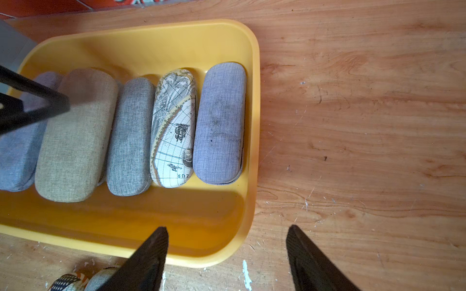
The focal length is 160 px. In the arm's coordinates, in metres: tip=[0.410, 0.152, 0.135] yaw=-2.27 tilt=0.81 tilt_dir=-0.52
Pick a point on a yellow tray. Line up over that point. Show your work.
Yellow tray: pixel (206, 214)
Where the gripper would land: (239, 225)
Offset right in the picture ~ -0.052 m
Offset up in the picture ~ 0.002 m
Picture right, in the arm's axes = (cos(yaw), sin(yaw)) = (cos(-2.27), sin(-2.27)) = (-0.644, -0.765)
Picture up, in the arm's axes = (-sin(yaw), cos(yaw)) = (0.765, -0.644)
Move = offset right * picture right + offset up * picture up = -0.052 * (-0.644, -0.765) + 0.002 * (0.765, -0.644) = (0.035, 0.038) m
New position = tip + move = (0.410, 0.152) + (0.035, 0.038) = (0.445, 0.190) m
Length of the move = sqrt(0.035**2 + 0.038**2) = 0.052 m
Lined up before the move (within 0.02 m)? 0.052 >= 0.02, so no
